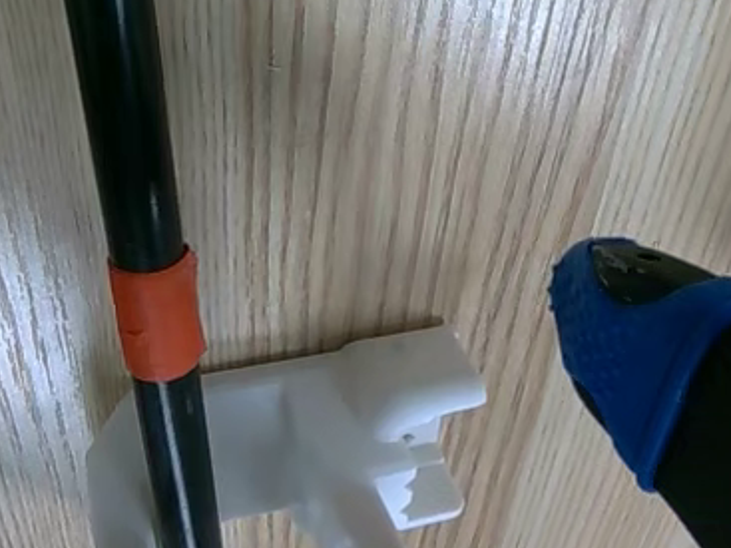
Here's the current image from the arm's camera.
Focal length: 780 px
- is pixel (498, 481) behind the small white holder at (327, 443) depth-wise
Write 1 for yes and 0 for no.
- 1
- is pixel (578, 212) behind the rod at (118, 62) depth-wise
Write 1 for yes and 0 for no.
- 1
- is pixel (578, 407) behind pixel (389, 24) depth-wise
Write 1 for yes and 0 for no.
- 1
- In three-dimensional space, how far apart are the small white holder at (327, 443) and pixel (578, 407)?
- 9.1 centimetres
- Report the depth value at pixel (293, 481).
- 16.7 centimetres
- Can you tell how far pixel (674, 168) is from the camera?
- 17.9 centimetres
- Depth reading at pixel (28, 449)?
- 16.9 centimetres
